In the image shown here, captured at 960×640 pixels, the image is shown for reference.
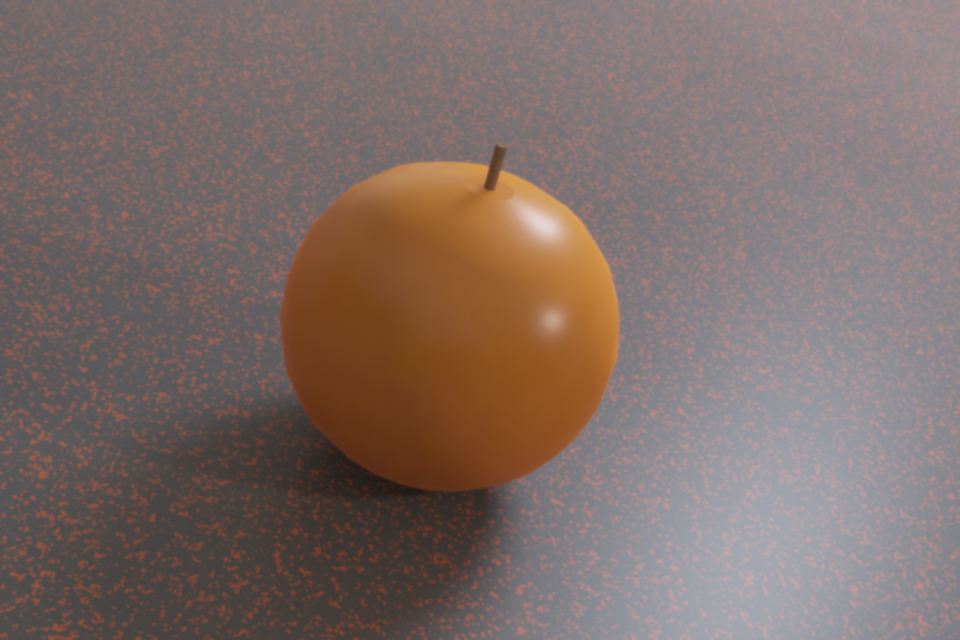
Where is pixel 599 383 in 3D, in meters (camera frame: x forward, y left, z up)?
(0.294, -0.025, -0.013)

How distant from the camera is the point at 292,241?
39.4 cm

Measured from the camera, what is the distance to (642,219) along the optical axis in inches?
18.47

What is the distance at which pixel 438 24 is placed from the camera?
0.586 m

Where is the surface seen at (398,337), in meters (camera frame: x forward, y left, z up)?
(0.272, 0.016, -0.003)

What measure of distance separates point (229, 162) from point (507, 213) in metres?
0.166

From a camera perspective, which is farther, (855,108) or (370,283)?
(855,108)

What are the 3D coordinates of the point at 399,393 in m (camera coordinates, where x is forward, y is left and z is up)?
(0.275, 0.016, -0.015)

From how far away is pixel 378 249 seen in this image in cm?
27.8

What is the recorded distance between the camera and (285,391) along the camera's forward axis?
0.331 m

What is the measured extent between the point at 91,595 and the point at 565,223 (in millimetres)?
121

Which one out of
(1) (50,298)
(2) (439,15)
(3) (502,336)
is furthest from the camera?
(2) (439,15)

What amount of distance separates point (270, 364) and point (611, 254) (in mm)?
141

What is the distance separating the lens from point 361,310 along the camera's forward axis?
275 mm

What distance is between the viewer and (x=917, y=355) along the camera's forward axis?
434 millimetres

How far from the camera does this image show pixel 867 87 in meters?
0.668

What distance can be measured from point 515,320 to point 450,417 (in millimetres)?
23

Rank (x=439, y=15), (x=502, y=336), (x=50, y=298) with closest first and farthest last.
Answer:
(x=502, y=336), (x=50, y=298), (x=439, y=15)

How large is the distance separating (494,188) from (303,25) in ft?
0.913

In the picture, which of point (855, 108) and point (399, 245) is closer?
point (399, 245)

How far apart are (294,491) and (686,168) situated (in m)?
0.265

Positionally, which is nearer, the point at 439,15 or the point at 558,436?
the point at 558,436

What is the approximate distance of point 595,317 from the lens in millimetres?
288
